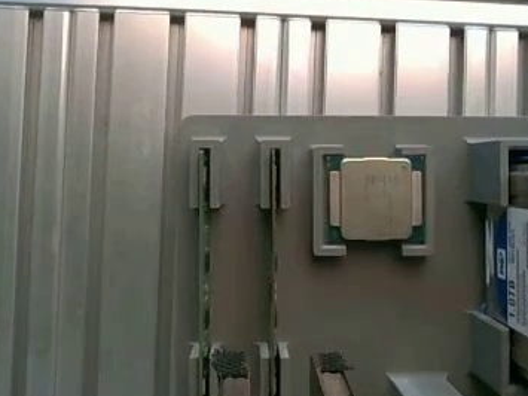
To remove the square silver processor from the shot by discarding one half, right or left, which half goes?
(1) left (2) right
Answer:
(2) right
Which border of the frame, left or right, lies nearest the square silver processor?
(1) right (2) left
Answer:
(1) right
